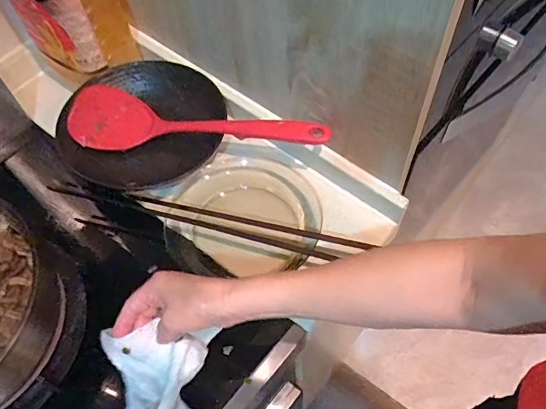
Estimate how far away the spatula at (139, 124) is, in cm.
62.1
